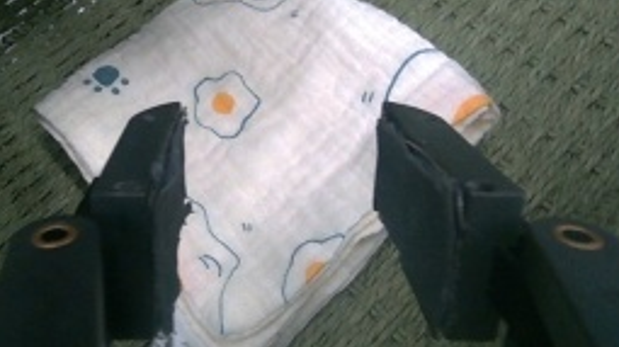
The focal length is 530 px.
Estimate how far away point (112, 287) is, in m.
0.076
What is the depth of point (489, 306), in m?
0.074
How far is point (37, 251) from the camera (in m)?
0.065
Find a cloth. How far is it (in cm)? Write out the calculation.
Location: (282, 59)
Edge pixels: (118, 49), (349, 280)
Span in the image = sqrt((349 - 118)^2 + (280 - 49)^2) = 327 px
Real span: about 13.0 cm
Distance from the camera = focal length * real span / span in the image = 530 * 13.0 / 327 = 21.1 cm
